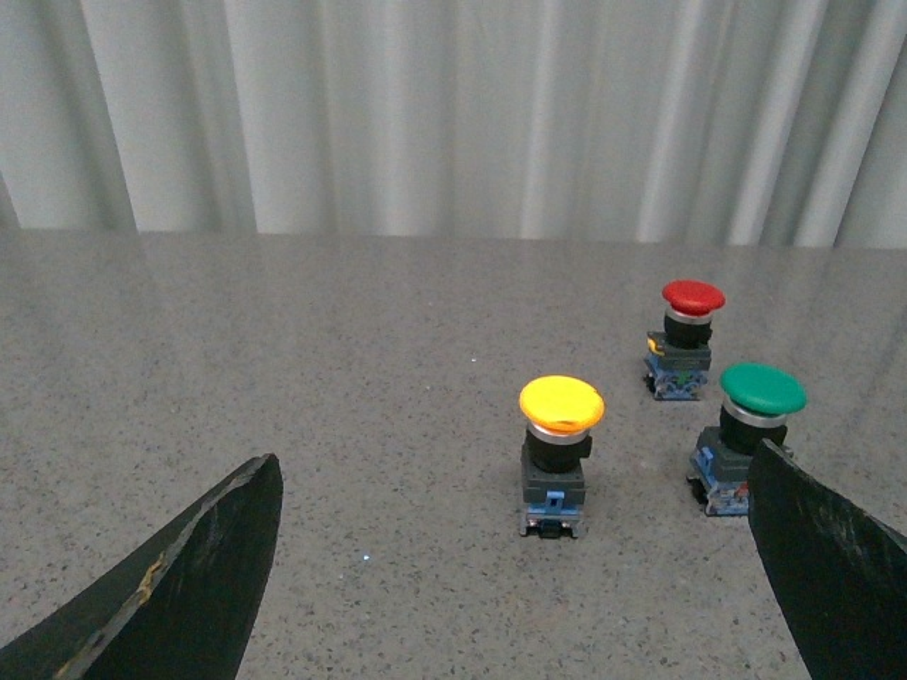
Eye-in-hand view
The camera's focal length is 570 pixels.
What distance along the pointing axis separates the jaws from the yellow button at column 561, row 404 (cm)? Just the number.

13.2

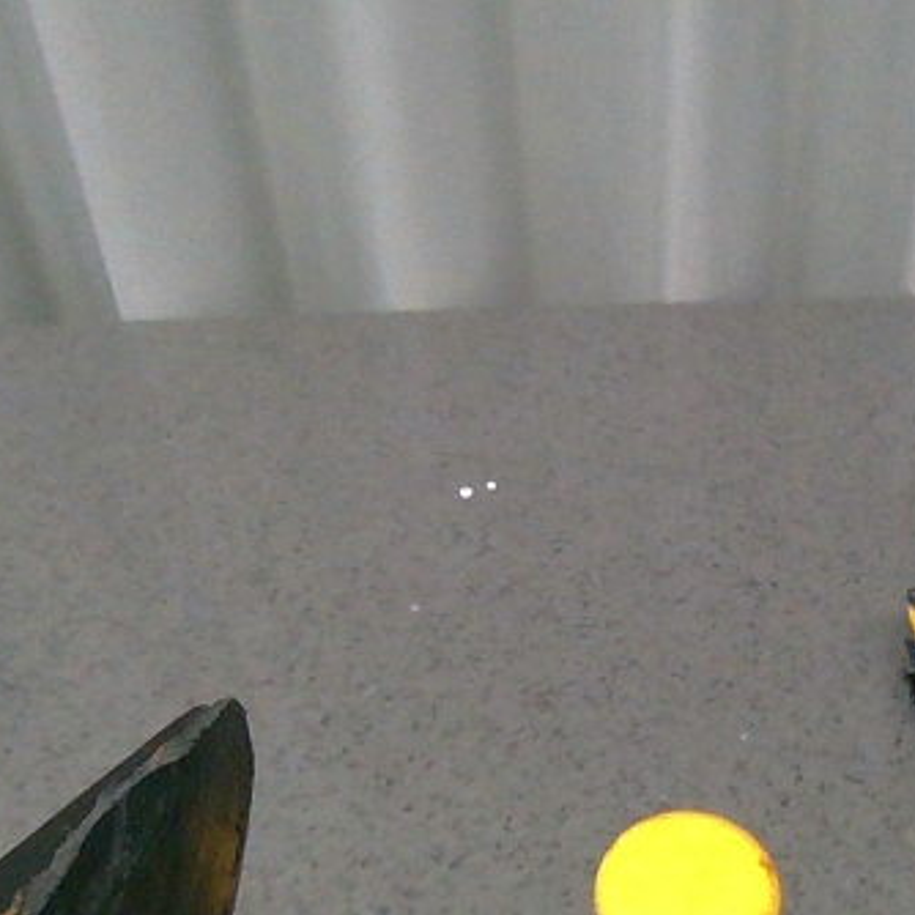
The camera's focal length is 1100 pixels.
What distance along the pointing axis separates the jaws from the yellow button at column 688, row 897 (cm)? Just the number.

7.6

